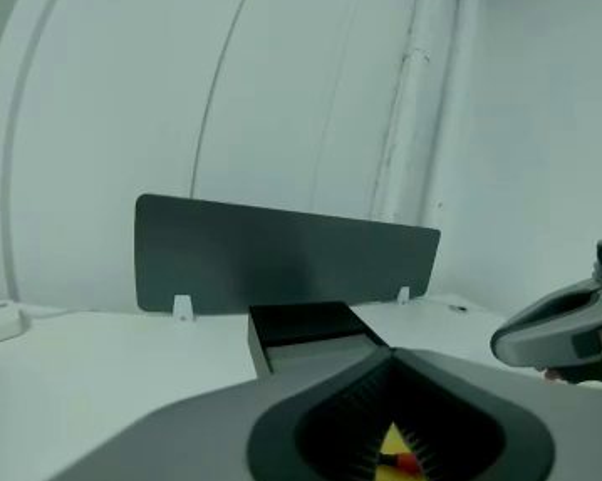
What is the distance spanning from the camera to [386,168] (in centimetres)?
70.5

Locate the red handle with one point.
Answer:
(401,461)

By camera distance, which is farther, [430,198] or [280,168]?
[430,198]

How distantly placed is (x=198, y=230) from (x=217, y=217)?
0.045 metres

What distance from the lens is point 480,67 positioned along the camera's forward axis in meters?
0.796

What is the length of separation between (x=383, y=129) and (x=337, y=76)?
216mm

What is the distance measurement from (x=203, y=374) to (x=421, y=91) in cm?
87.4

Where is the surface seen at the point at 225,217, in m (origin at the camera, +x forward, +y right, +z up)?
(0.528, -0.152, 0.046)

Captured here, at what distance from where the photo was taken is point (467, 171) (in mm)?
888

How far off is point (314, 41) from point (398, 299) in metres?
0.800

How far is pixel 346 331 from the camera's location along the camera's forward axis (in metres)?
0.451

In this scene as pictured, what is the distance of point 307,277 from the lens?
0.626 metres

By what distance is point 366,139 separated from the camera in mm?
715

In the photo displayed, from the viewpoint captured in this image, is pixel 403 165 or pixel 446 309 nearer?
pixel 403 165

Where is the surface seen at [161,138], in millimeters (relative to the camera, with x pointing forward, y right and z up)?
(559, -327, 221)

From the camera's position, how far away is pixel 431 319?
2.151 feet

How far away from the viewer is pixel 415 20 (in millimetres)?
607
